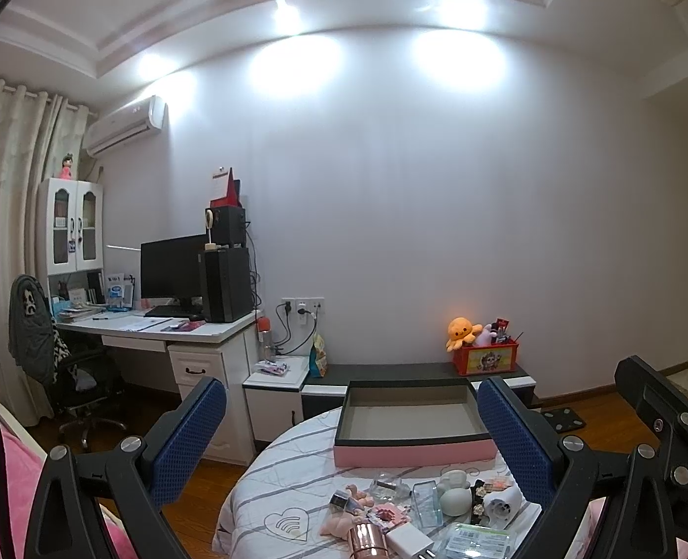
From the surface at x=571, y=161, how far is the surface at x=297, y=262?
1.80 m
How much extra depth does the surface at x=327, y=190 have over the surface at x=195, y=329?
0.32 m
Estimate the camera's range to the surface at x=297, y=262.
1.63 m
How much distance separates the camera from the surface at x=538, y=110?
1.39 m
Measure the surface at x=351, y=318 to the surface at x=327, y=190, straight line.
0.70 m
Give me the depth of the surface at x=351, y=318.
1.62 m
For the log: distance between the surface at x=156, y=286 and the surface at x=538, y=110?
2.59 m
